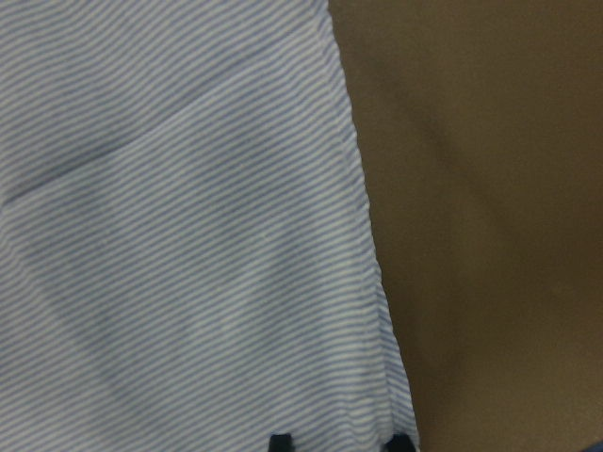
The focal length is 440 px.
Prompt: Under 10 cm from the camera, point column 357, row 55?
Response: No.

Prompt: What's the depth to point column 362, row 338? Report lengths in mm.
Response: 146 mm from the camera.

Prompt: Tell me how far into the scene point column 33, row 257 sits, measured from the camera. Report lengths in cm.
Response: Roughly 14.9 cm from the viewpoint.

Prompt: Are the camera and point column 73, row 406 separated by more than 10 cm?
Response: Yes.

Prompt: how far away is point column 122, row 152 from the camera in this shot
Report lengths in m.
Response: It's roughly 0.152 m from the lens.

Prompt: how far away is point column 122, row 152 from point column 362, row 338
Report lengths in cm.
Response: roughly 10.5 cm

